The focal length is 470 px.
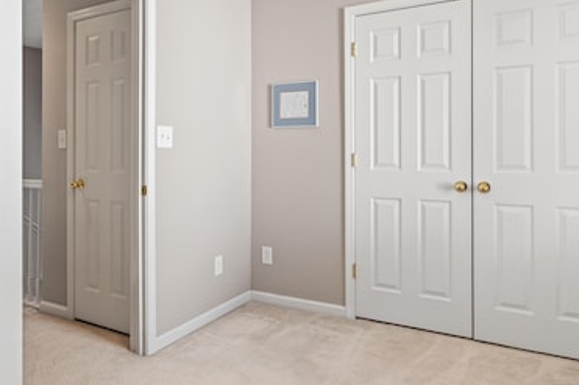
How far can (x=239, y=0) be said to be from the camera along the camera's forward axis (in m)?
3.37

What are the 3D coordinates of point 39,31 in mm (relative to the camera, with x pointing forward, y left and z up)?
(4853, 2779, 1787)

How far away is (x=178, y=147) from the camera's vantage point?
2858 mm

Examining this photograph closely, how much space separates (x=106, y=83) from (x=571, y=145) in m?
2.79

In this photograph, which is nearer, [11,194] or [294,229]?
[11,194]

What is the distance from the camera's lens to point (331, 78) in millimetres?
3264

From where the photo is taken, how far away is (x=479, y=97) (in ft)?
9.28

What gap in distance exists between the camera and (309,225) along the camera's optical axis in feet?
11.3

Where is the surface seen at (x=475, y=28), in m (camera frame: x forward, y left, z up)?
(2.81, -1.09, 0.98)

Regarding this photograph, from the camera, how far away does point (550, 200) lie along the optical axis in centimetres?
273

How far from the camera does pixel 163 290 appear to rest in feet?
9.14

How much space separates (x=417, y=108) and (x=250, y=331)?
178 cm

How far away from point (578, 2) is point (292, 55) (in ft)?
5.67

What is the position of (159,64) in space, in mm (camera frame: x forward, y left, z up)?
(2655, 769, 759)

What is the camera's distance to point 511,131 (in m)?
2.78

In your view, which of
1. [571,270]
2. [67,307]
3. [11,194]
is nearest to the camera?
[11,194]

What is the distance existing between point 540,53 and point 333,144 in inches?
52.6

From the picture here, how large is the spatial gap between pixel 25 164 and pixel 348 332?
501 cm

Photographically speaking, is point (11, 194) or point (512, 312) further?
point (512, 312)

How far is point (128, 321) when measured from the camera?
9.78 ft

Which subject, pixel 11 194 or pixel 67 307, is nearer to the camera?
pixel 11 194

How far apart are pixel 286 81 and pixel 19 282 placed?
2252mm

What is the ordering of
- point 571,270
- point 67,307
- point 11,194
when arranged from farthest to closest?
point 67,307 > point 571,270 > point 11,194
